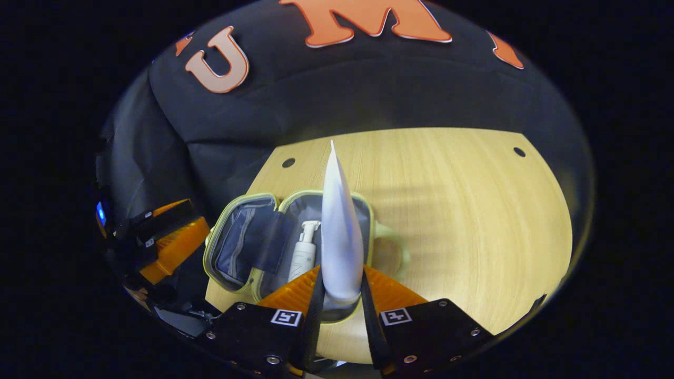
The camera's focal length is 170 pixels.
Of point (x=376, y=307) and point (x=335, y=148), the one in front from the camera's view is point (x=376, y=307).
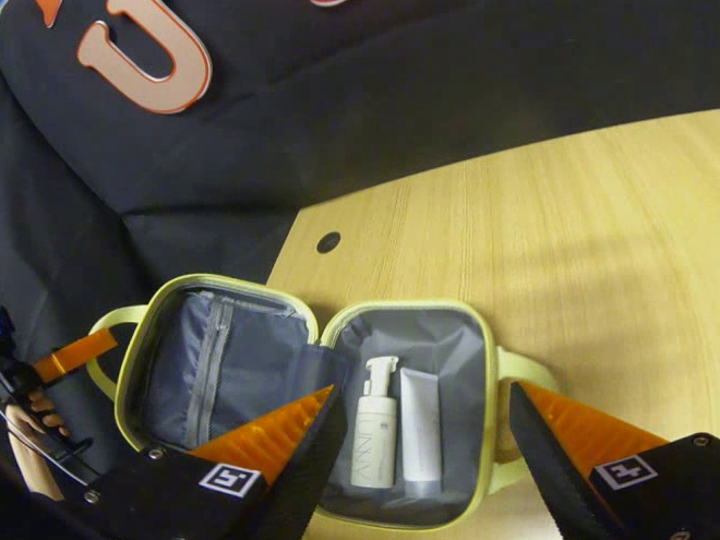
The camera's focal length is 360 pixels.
Of point (x=254, y=246) and point (x=247, y=59), the one in front from the camera's view is point (x=247, y=59).
